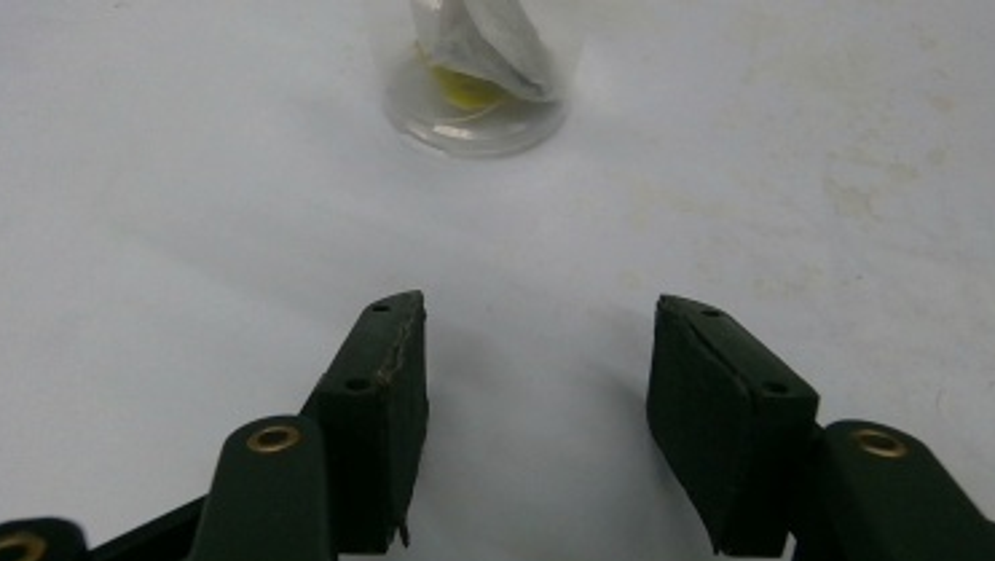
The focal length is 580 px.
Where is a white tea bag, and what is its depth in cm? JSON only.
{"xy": [478, 38], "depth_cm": 12.4}
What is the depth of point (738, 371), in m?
0.072
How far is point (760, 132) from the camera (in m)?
0.148
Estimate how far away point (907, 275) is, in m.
0.127
